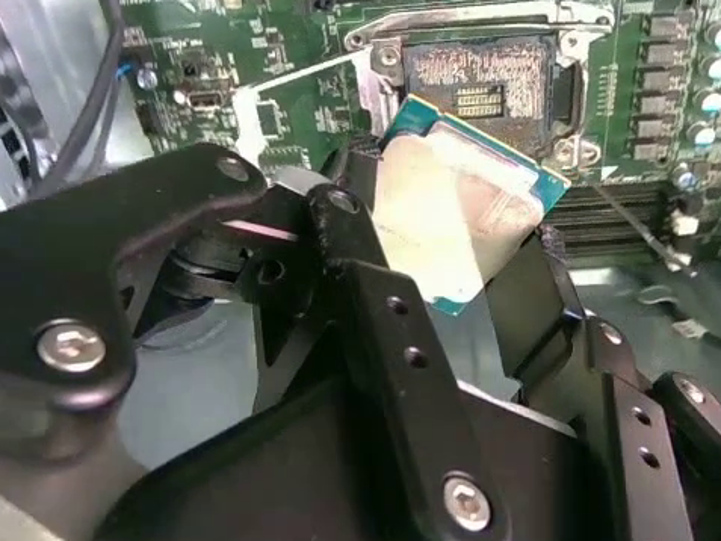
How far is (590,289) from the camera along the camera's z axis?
0.933ft

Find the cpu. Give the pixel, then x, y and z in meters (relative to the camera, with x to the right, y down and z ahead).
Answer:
(469, 210), at (0.026, -0.014, 0.142)

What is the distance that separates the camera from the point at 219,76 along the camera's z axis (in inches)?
9.63

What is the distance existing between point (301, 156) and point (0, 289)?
0.21 meters

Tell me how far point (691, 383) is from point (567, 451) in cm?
3.9

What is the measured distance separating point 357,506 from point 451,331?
20.9 cm

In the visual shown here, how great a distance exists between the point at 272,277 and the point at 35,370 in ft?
0.17

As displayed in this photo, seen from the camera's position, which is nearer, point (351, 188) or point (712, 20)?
point (351, 188)

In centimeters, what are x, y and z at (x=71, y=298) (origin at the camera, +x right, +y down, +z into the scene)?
(-3.1, 0.3, 6.7)

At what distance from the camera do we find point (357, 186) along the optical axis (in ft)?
0.41

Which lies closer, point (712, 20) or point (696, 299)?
point (712, 20)

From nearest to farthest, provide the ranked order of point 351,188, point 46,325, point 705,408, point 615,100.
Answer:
point 46,325, point 705,408, point 351,188, point 615,100

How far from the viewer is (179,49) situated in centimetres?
23.9

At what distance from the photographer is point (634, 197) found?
25.9cm

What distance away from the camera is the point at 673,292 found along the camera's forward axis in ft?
0.88

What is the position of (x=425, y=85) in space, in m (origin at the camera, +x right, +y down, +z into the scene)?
(0.026, -0.073, 0.233)

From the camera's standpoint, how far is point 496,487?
2.59 inches

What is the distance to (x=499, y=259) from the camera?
5.94 inches
